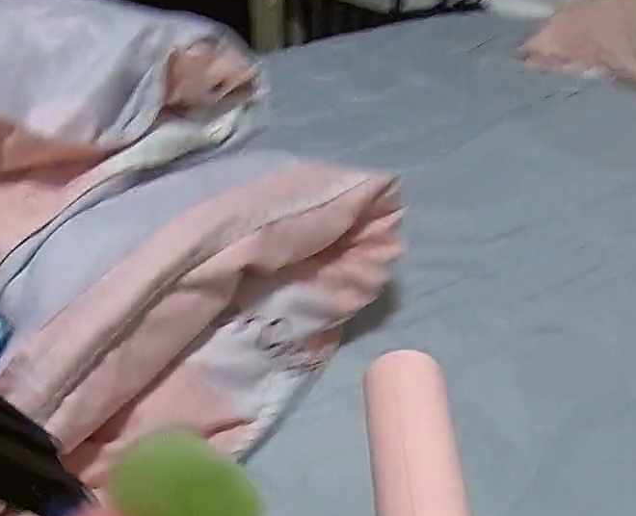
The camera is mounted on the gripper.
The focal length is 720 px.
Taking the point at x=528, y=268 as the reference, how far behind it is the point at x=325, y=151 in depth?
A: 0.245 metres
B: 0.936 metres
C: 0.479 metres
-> A: 0.245 metres
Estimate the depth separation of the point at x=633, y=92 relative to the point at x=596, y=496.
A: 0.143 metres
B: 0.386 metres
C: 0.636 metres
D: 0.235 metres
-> C: 0.636 metres
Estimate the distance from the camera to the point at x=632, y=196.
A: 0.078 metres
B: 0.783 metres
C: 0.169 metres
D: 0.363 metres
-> B: 0.783 metres
